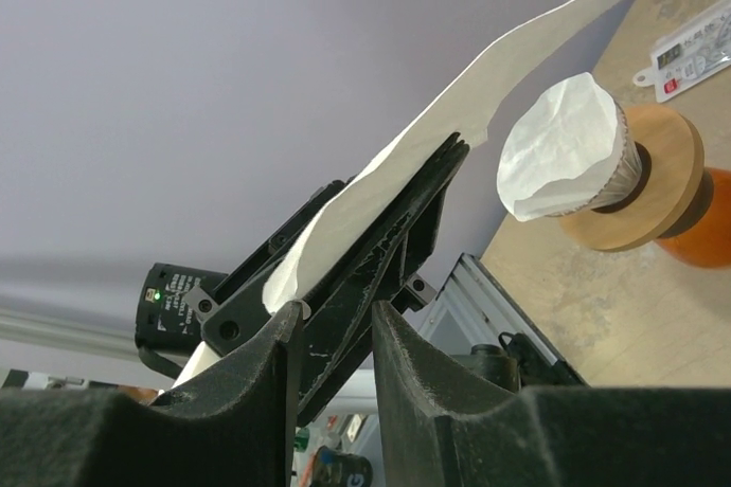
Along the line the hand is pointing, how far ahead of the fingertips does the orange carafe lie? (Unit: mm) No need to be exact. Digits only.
174

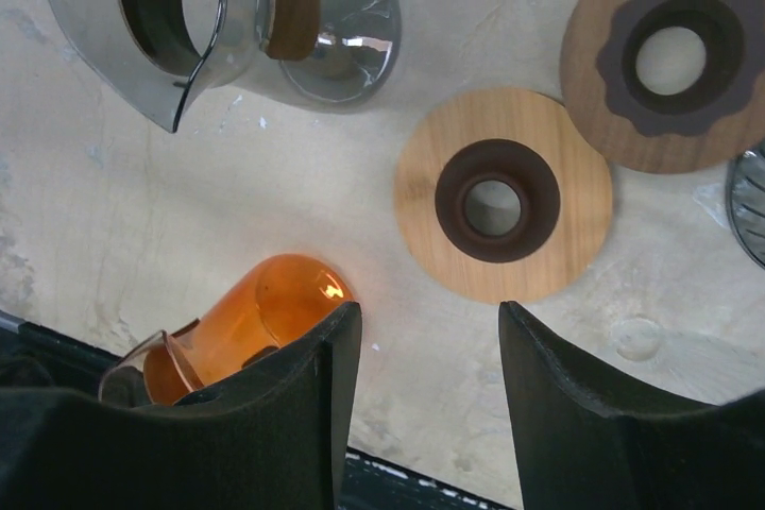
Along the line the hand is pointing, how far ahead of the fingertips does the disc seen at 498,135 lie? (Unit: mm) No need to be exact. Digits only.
120

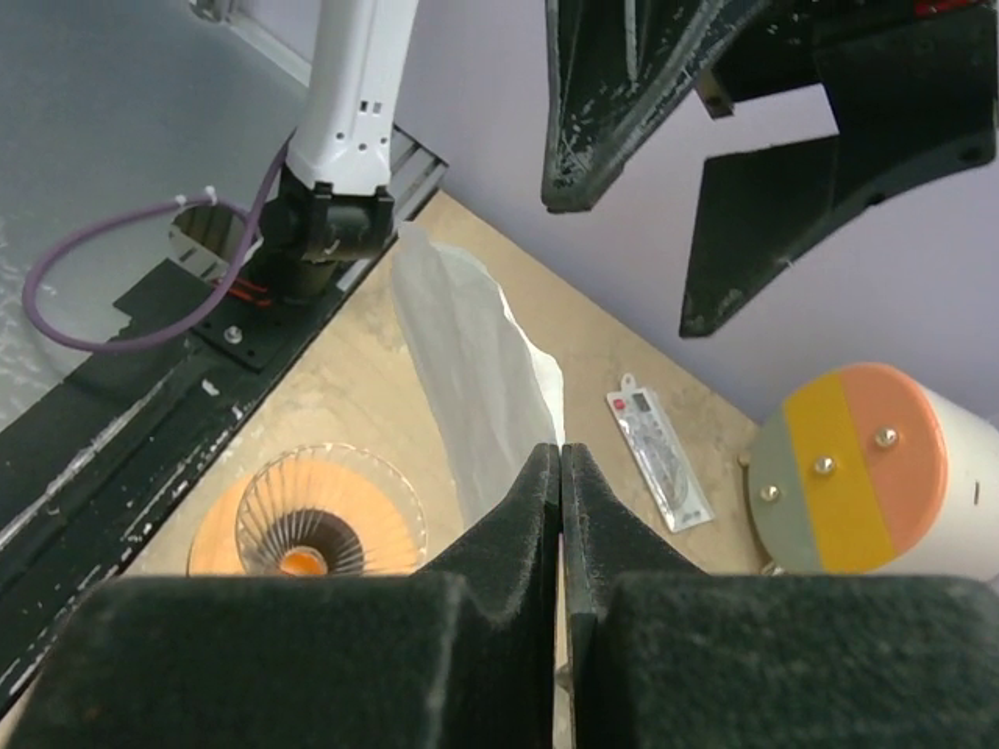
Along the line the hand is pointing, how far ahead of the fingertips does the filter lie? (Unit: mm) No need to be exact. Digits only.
103

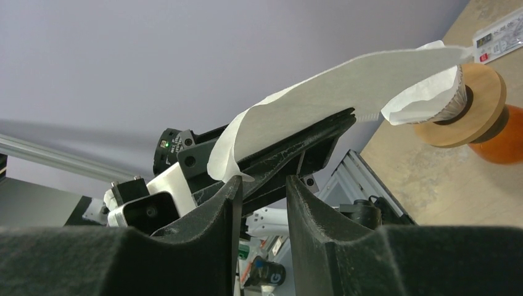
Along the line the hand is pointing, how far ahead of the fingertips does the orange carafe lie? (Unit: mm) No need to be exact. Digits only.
163

